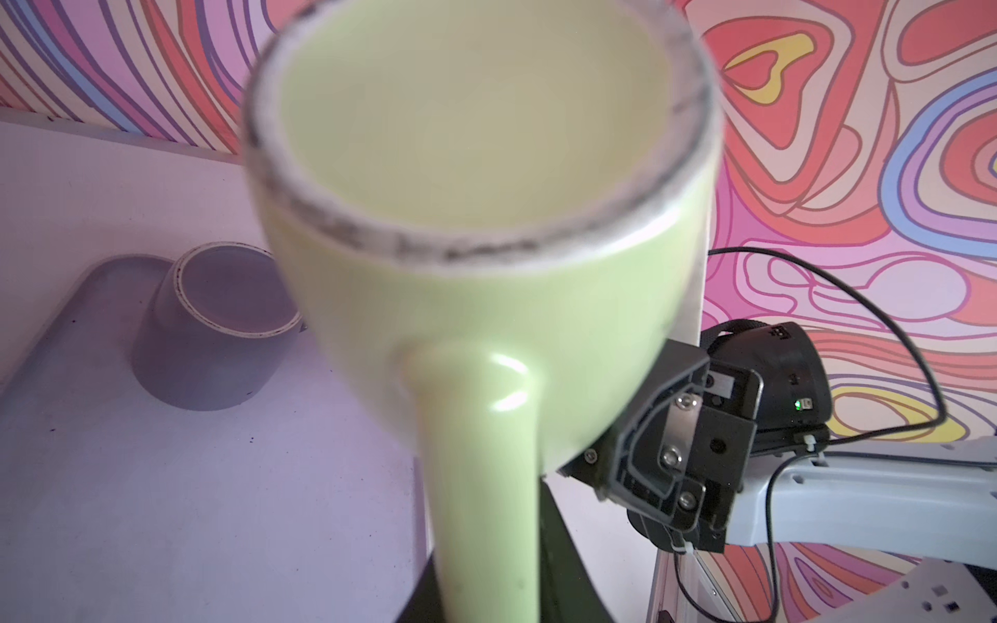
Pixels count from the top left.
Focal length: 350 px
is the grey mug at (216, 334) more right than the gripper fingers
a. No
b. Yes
a.
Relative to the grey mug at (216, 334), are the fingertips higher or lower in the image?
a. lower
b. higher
a.
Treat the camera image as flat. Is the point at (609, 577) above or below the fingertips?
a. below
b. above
a.
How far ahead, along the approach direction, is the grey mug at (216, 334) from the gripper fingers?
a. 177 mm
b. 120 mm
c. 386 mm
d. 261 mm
b.
